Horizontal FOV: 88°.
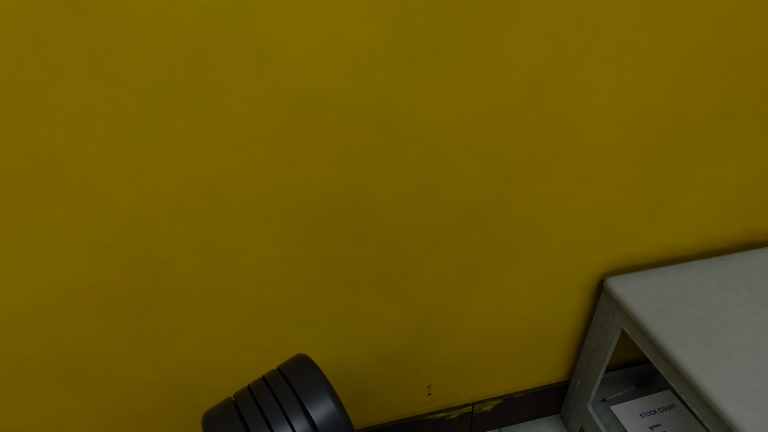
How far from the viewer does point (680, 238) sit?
70.1 cm

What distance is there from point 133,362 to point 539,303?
2.242 ft

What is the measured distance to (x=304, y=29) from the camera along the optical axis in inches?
15.77

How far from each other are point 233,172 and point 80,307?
0.297 meters

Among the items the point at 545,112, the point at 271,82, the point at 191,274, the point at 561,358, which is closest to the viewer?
the point at 271,82

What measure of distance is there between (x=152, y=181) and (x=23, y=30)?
0.172 metres

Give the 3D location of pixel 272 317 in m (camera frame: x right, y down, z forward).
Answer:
(-0.173, 0.157, 0.615)

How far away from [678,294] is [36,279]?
93.6 centimetres

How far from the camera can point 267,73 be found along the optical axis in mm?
417

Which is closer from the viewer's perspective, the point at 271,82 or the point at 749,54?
the point at 271,82

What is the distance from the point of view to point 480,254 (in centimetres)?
62.7

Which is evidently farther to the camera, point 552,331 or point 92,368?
point 552,331

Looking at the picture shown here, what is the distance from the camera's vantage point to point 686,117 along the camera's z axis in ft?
1.823

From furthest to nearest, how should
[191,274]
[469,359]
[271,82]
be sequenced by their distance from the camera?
[469,359]
[191,274]
[271,82]

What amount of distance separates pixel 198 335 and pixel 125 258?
169 millimetres

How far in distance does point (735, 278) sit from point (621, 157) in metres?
0.333

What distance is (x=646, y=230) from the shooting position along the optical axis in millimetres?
672

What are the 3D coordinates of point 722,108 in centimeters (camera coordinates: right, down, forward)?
(47.7, -15.2, 55.9)

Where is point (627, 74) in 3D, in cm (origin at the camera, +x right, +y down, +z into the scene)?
(30.7, -17.8, 50.0)

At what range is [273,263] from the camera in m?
0.557

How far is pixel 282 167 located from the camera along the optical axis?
47.9cm

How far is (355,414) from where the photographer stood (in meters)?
0.813

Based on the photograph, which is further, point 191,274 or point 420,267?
point 420,267
